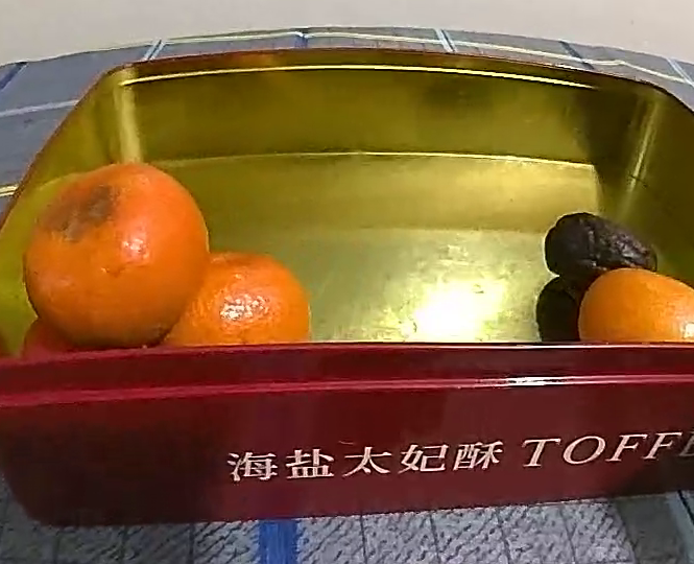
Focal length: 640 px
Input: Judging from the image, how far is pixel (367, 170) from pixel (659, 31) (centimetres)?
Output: Around 53.2cm.
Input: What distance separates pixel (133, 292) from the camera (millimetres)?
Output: Somewhere near 121mm.
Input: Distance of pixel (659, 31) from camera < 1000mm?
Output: Yes.
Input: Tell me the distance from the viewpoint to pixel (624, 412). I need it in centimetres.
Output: I'd say 12.3cm.
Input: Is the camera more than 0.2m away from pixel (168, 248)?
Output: No.
